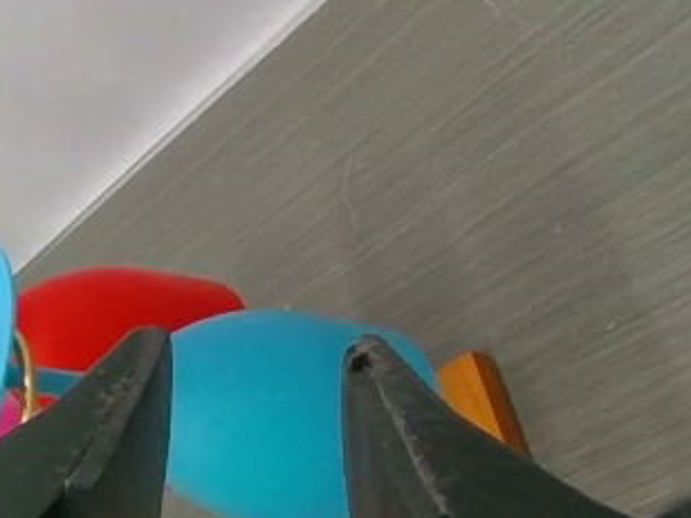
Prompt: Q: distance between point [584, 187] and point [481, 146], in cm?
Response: 7.9 centimetres

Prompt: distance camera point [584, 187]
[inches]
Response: 21.4 inches

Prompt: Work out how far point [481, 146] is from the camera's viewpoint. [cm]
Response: 59.7 centimetres

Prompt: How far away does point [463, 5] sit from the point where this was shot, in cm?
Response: 63.1 centimetres

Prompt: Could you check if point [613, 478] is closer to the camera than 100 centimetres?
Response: yes

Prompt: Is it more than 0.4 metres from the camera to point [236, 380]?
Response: no

